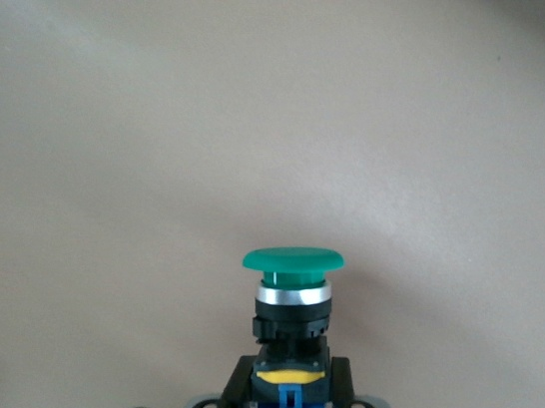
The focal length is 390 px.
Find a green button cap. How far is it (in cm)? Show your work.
Pixel: (291, 268)
Edges: (247, 267), (340, 267)
Apparent size = 340 - 247 = 93 px
Real size ~ 3.4 cm
Distance = focal length * real size / apparent size = 390 * 3.4 / 93 = 14.3 cm
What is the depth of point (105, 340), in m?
0.336
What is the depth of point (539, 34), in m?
0.294
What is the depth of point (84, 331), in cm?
33.7
